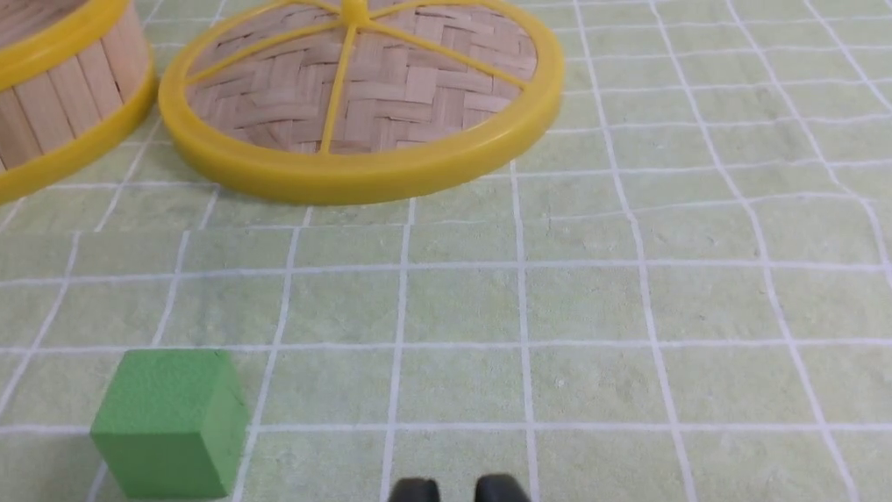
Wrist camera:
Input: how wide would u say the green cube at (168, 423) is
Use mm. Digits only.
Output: 50
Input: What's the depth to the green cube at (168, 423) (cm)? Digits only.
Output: 23.4
